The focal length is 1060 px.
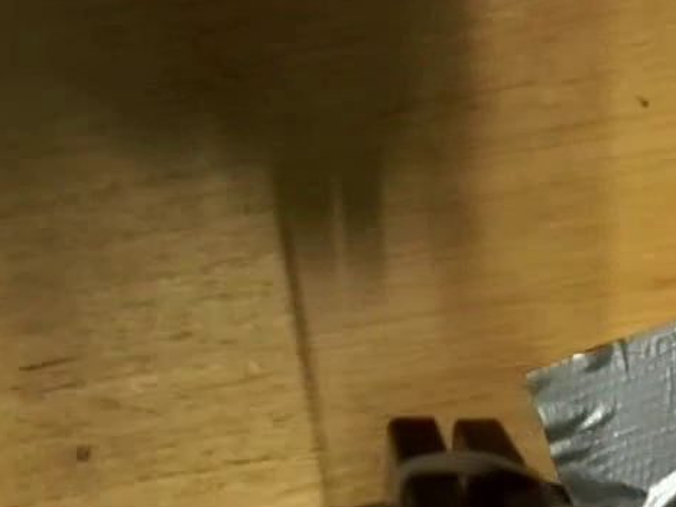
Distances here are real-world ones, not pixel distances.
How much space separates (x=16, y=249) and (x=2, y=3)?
0.167 ft

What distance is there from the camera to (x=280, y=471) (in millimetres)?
252

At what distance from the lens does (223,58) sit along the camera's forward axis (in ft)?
0.723

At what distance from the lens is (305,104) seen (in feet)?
0.741

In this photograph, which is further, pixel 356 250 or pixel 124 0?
pixel 356 250

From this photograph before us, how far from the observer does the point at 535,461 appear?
0.261 m

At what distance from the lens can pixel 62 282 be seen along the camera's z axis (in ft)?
0.751

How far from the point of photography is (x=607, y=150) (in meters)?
0.240

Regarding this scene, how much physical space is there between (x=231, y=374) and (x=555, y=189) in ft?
0.274

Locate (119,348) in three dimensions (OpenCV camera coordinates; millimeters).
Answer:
(-50, 22, 236)

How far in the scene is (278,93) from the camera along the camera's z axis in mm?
224

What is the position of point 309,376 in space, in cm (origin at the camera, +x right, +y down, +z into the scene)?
(-0.7, 2.9, 24.5)

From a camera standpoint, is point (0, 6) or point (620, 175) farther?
point (620, 175)

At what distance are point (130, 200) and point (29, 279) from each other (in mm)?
29

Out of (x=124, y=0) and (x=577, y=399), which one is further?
(x=577, y=399)

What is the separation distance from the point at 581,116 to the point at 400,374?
7.0 cm

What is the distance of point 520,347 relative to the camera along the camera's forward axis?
252 millimetres

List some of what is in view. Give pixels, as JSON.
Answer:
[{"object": "pale rubber band", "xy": [468, 465]}]
